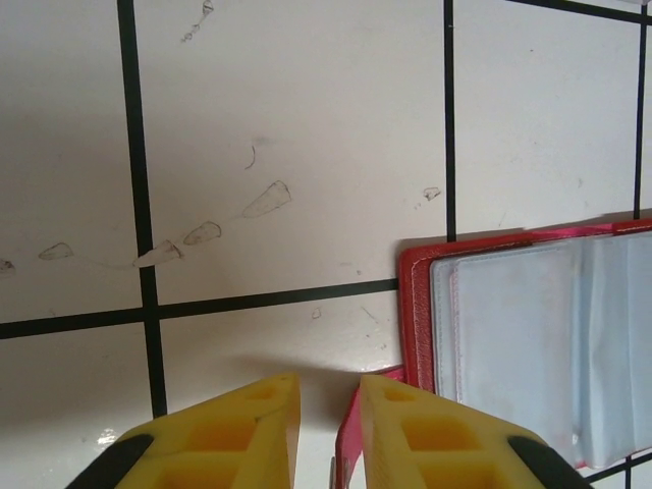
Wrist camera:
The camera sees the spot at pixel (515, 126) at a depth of fifteen centimetres.
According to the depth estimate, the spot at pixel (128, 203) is eleven centimetres from the camera.
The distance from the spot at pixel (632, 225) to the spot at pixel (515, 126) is seven centimetres.
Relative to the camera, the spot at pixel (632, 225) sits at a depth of seventeen centimetres.
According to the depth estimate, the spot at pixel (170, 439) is six centimetres from the camera.
